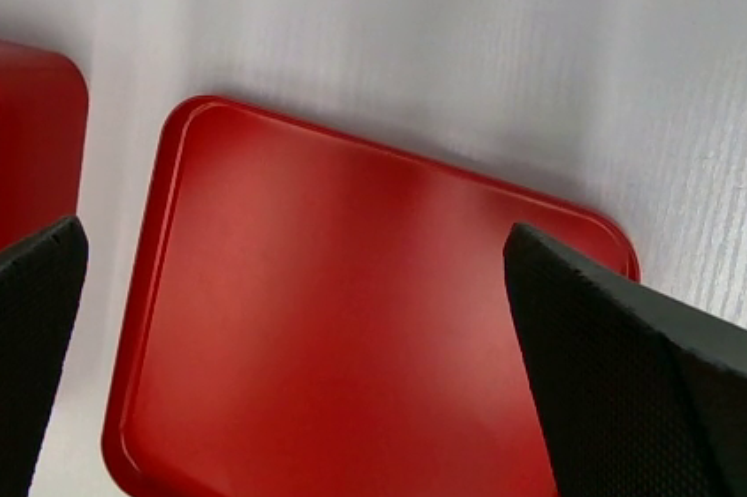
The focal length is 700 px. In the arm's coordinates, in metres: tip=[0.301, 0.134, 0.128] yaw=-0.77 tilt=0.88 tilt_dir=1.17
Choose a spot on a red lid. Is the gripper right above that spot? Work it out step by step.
Red lid: pixel (321, 398)
Where the gripper would land: (421, 181)
Offset right in the picture ≈ -0.040 m
Offset up in the picture ≈ -0.090 m
Picture right, in the arm's axes = (cos(yaw), sin(yaw)) = (cos(-0.77), sin(-0.77)) = (0.718, -0.696)
Picture up, in the arm's axes = (-sin(yaw), cos(yaw)) = (0.696, 0.718)
Move = offset right × picture right + offset up × picture up = -0.040 × (0.718, -0.696) + (-0.090) × (0.696, 0.718) = (-0.091, -0.037) m
Target = tip + move = (0.301, 0.134) + (-0.091, -0.037) = (0.210, 0.097) m
Distance to move = √((-0.091)² + (-0.037)²) = 0.098 m
Lined up (within 0.02 m)? 0.098 ≥ 0.02, so no
